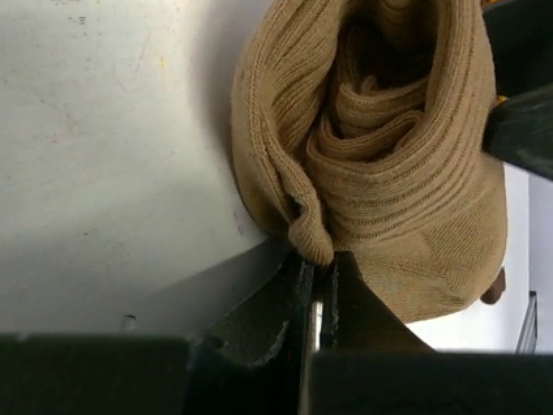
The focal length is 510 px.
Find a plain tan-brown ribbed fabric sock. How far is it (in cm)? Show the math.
Location: (364, 89)
Opposite edges: (232, 132), (489, 109)
Size in pixels = sqrt((489 - 232)**2 + (132 - 109)**2) = 258 px
Real size ~ 5.7 cm
Depth = focal length * real size / size in pixels = 510 * 5.7 / 258 = 11.3 cm
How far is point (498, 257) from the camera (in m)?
0.156
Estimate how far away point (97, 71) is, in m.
0.091
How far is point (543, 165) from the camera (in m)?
0.122
